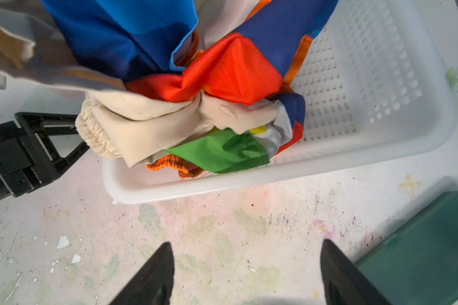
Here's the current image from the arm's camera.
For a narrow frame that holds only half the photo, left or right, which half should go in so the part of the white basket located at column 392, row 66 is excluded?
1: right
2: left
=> 2
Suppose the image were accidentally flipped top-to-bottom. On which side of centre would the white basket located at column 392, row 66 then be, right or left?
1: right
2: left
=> 1
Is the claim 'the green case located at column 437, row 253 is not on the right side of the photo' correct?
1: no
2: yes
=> 1
